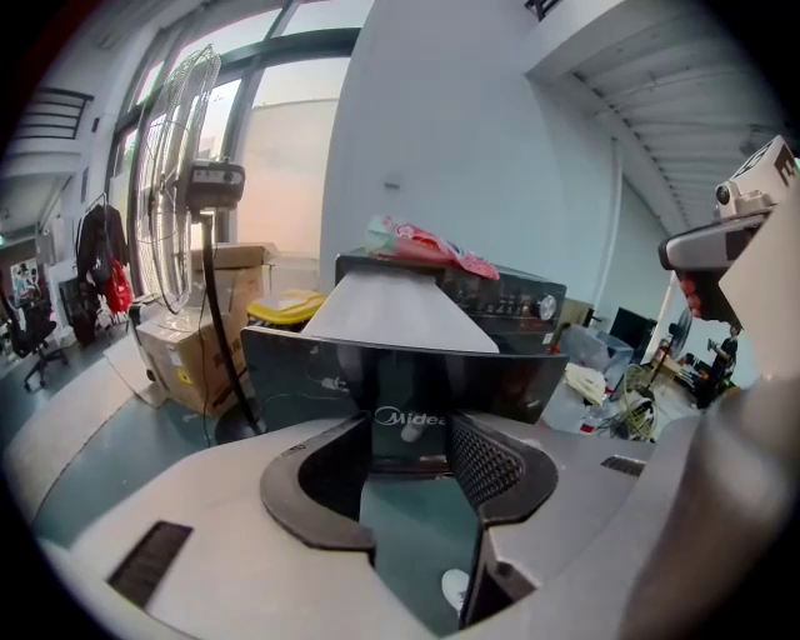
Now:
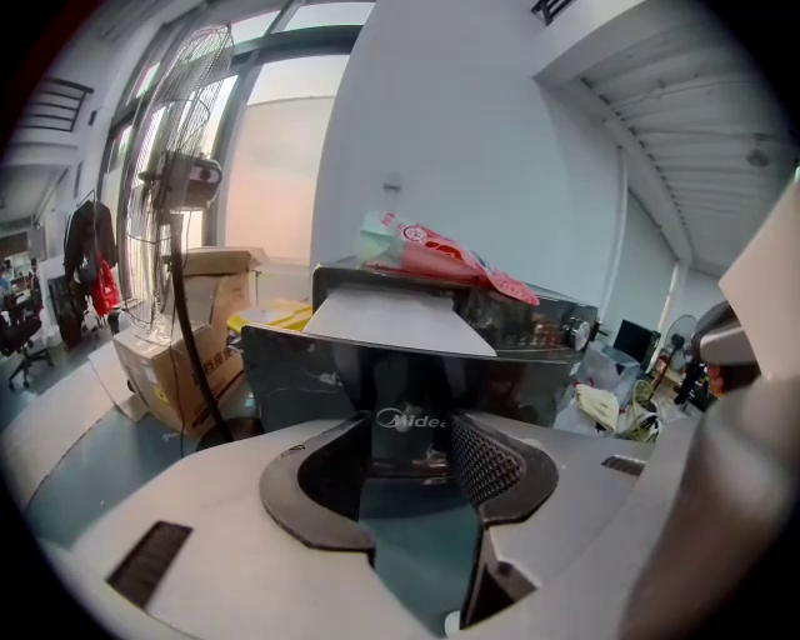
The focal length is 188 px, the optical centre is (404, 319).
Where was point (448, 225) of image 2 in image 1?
[444, 219]
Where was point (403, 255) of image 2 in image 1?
[398, 246]
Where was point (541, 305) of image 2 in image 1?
[504, 281]
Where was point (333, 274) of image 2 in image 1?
[351, 262]
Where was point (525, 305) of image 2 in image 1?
[489, 280]
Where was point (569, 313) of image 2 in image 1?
[533, 288]
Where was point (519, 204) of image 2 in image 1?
[511, 197]
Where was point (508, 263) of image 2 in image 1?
[501, 252]
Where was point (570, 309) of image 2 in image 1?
[534, 285]
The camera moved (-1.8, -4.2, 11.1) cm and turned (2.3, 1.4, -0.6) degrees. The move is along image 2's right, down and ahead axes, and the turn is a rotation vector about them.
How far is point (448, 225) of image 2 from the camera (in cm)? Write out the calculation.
In image 1: (444, 219)
Lens distortion: too large to triangulate
Depth by eye ≈ 91.7 cm
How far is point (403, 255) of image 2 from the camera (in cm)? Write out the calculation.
In image 1: (398, 246)
Lens distortion: small
With the camera's turn undone = (398, 246) rotated by (-2.3, -1.4, 0.6) degrees = (394, 254)
Shift in x = 394 - 403 = -9 px, too small to triangulate
Depth by eye ≈ 24.3 cm
